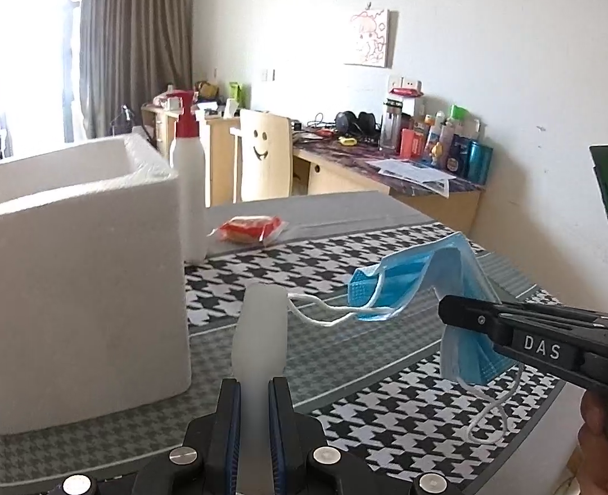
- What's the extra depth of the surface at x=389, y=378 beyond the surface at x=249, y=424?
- approximately 16.7cm
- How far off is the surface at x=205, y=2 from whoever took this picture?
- approximately 272.1cm
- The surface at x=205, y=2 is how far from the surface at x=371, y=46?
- approximately 231.7cm
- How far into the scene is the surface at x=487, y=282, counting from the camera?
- approximately 21.0cm
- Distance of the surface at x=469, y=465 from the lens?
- approximately 19.9cm
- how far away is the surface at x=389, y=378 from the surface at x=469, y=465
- approximately 10.4cm
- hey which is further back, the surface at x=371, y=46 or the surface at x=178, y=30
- the surface at x=178, y=30
